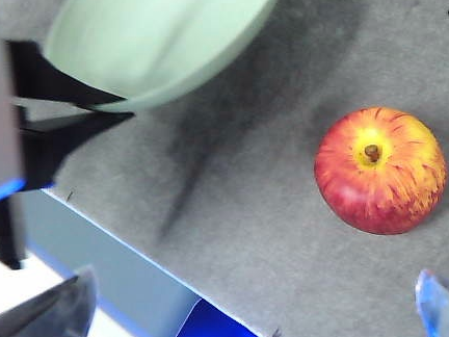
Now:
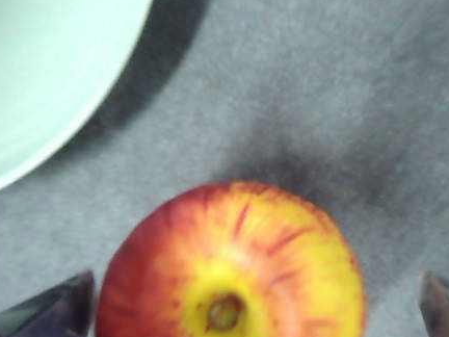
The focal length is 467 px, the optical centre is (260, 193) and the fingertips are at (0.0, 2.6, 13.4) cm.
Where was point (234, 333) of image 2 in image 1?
[376, 161]
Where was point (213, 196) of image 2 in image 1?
[365, 109]
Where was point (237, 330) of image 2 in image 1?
[378, 159]
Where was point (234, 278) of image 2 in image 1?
[375, 136]
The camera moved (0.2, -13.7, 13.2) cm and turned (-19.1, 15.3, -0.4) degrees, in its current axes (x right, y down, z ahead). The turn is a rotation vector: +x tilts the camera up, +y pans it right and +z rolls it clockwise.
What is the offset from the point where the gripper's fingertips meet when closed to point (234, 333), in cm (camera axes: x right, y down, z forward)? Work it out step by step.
Same point in image 1: (376, 161)
Lens distortion: small
With the camera's turn undone = (376, 161) rotated by (19.1, -15.3, 0.4) degrees = (253, -2)
Shift in y = -2 - 333 = -335 px
Pixels from centre = -2 - 193 = -195 px
Depth = (focal length * move down - pixels from centre * move ahead) / shift = (467 * (-13.7) - (-195) * 13.2) / (-335) = (-6397.9 - (-2574)) / (-335) = -3823.9 / (-335) = 11.4 cm
Right of the camera = (x - centre x) * depth / focal length = (234 - 260) * 11.4 / 467 = -0.6 cm
Down from the camera = (y - centre y) * depth / focal length = (333 - 193) * 11.4 / 467 = 3.4 cm
Offset = (right, down, depth) - fingertips = (-0.6, 3.4, 11.4) - (0.0, 2.6, 13.4) = (-0.6, 0.8, -2.0) cm
Between the fingers? yes
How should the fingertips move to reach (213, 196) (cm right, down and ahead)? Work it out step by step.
Same point in image 1: (365, 109)
Lens distortion: small
With the camera's turn undone = (365, 109) rotated by (19.1, -15.3, 0.4) degrees = (244, -65)
Shift in y = -65 - 196 = -261 px
Pixels from centre = -65 - 193 = -258 px
Depth = (focal length * move down - pixels from centre * move ahead) / shift = (467 * (-13.7) - (-258) * 13.2) / (-261) = (-6397.9 - (-3405.6)) / (-261) = -2992.3 / (-261) = 11.5 cm
Right of the camera = (x - centre x) * depth / focal length = (213 - 260) * 11.5 / 467 = -1.2 cm
Down from the camera = (y - centre y) * depth / focal length = (196 - 193) * 11.5 / 467 = 0.1 cm
Offset = (right, down, depth) - fingertips = (-1.2, 0.1, 11.5) - (0.0, 2.6, 13.4) = (-1.2, -2.5, -1.9) cm
Between the fingers? no
